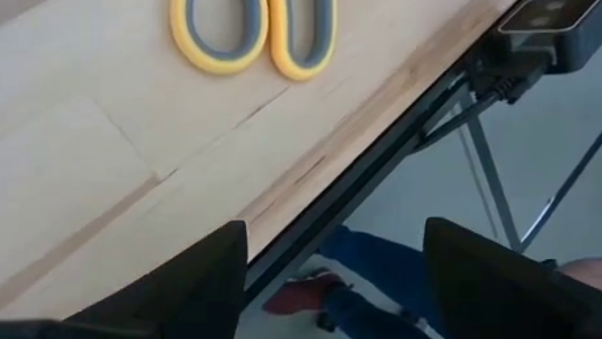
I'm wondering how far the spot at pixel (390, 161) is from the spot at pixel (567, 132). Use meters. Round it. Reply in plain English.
It comes to 2.3 meters.
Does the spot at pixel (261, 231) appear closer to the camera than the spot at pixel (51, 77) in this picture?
no
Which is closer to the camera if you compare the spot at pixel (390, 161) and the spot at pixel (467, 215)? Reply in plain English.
The spot at pixel (390, 161) is closer.
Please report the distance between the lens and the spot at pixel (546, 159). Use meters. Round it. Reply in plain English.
Close to 2.0 meters.
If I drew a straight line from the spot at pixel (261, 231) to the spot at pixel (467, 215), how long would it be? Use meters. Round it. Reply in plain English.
roughly 1.7 meters
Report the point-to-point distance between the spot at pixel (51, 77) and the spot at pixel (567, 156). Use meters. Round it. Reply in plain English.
2.5 meters
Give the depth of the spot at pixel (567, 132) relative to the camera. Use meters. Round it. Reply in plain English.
It's about 2.1 meters away.
